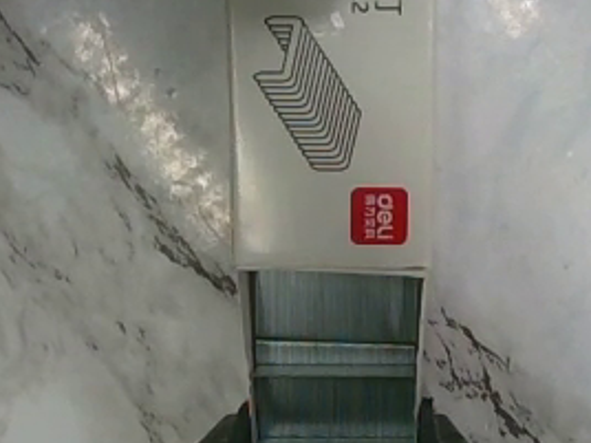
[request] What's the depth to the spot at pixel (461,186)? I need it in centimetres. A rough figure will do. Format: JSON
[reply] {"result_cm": 14}
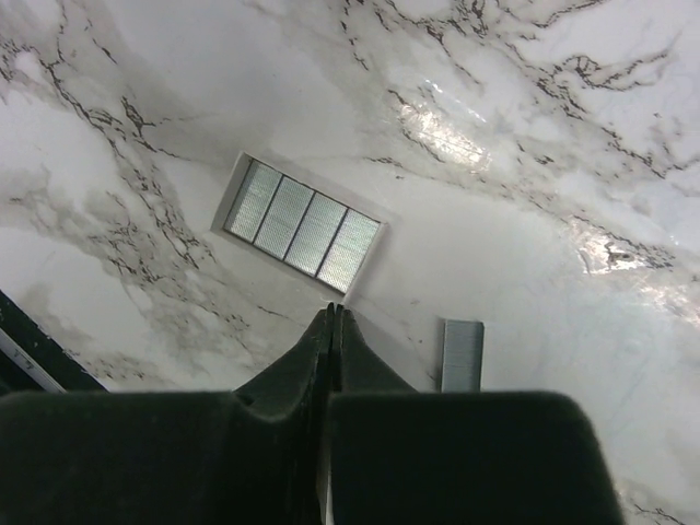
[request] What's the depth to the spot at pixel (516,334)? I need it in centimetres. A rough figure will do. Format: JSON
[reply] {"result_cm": 14}
